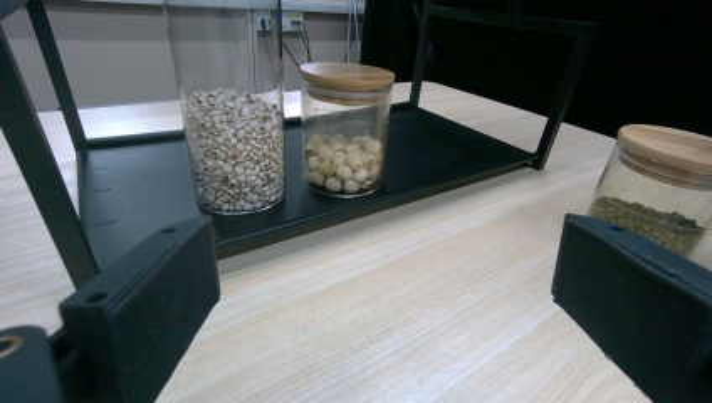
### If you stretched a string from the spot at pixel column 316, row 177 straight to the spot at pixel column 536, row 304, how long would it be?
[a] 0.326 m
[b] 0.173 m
b

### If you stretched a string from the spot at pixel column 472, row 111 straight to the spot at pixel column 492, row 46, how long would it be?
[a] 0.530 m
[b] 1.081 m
a

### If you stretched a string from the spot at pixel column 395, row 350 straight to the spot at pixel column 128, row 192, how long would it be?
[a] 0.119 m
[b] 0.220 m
b

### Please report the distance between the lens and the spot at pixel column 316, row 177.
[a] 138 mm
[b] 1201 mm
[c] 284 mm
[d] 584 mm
c

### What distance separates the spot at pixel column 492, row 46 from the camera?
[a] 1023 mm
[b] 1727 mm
a

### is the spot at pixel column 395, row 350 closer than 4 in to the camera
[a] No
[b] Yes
a

